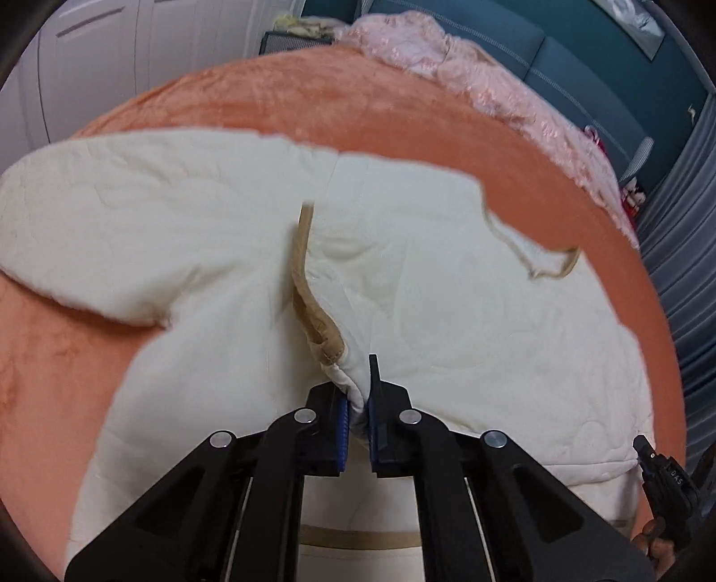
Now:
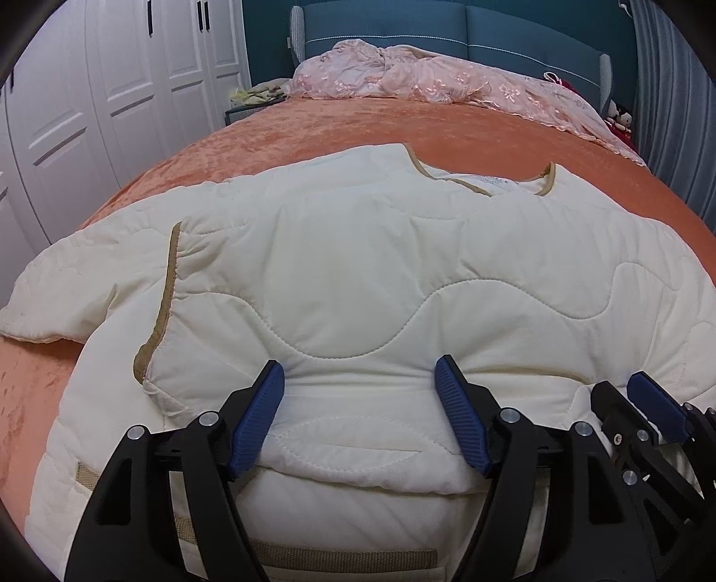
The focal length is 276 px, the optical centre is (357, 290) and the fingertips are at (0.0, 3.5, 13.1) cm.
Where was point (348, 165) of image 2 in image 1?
[438, 194]
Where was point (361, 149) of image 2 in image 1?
[446, 177]
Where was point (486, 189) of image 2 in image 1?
[528, 259]
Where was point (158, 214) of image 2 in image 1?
[233, 167]
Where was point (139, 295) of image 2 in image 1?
[234, 284]
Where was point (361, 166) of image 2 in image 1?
[447, 199]
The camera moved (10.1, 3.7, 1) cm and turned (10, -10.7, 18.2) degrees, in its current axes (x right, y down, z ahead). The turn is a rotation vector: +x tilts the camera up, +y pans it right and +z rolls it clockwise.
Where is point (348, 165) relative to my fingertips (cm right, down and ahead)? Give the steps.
Same point in image 1: (438, 194)
Lens distortion: small
With the camera's turn undone = (438, 194) rotated by (-10, 10.7, -18.2) degrees = (463, 212)
Disparity in x = 463 - 348 = 115 px
Pixels from centre = 463 - 357 = 106 px
Depth = (focal length * move right - pixels from centre * move ahead) / disparity = (276 * 10.1 - 106 * 1) / 115 = (2787.6 - 106) / 115 = 2681.6 / 115 = 23.3 cm
Right of the camera ≈ -0.8 cm
Down from the camera ≈ -11.4 cm
Offset = (right, down, depth) - fingertips = (-0.8, -11.4, 23.3) - (0.0, 3.5, 13.1) = (-0.8, -14.9, 10.2) cm
Would closing now pinch that exact spot? no
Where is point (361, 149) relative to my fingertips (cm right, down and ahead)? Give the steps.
Same point in image 1: (446, 177)
Lens distortion: significant, but it mostly cancels in the depth
With the camera's turn undone = (446, 177) rotated by (-10, 10.7, -18.2) degrees = (465, 194)
Disparity in x = 465 - 361 = 104 px
Pixels from centre = 465 - 357 = 108 px
Depth = (focal length * move right - pixels from centre * move ahead) / disparity = (276 * 10.1 - 108 * 1) / 104 = (2787.6 - 108) / 104 = 2679.6 / 104 = 25.8 cm
Right of the camera ≈ 0.4 cm
Down from the camera ≈ -14.5 cm
Offset = (right, down, depth) - fingertips = (0.4, -14.5, 25.8) - (0.0, 3.5, 13.1) = (0.4, -18.0, 12.7) cm
Would closing now pinch that exact spot? no
